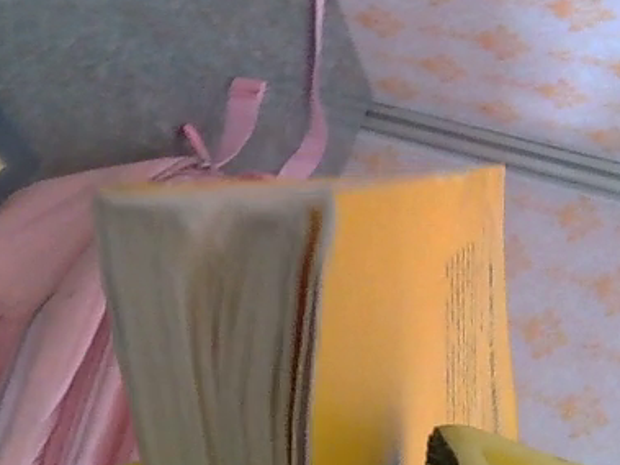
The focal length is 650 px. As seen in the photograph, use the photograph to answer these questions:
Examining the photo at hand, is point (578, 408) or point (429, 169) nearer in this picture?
point (578, 408)

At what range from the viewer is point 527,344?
73.3 cm

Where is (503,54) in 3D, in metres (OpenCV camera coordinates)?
(0.188, -0.172, 0.619)

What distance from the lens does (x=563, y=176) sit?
75.5cm

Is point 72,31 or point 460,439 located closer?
point 460,439

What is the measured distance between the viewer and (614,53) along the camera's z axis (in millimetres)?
548

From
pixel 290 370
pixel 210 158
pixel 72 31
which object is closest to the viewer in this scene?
pixel 290 370

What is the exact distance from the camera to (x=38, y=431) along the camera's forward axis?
267mm

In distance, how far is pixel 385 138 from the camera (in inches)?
33.09

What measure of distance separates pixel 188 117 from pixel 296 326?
16.07 inches

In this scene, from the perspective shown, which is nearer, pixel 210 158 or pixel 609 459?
pixel 210 158

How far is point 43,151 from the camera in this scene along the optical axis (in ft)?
1.102

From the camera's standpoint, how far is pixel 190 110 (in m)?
0.450

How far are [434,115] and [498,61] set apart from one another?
0.177m

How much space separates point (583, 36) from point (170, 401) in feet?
1.879

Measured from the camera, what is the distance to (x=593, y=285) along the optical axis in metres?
0.732

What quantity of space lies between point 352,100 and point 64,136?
45.2cm

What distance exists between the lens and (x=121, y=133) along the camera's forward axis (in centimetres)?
39.0

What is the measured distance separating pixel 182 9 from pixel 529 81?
385 mm

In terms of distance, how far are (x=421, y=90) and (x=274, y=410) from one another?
734mm

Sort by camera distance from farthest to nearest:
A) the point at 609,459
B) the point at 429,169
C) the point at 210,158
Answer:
the point at 429,169 → the point at 609,459 → the point at 210,158

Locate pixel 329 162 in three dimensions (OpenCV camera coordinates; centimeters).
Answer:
(2.3, -8.1, 74.4)

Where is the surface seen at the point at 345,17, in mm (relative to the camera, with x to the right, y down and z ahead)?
(37, -221, 655)
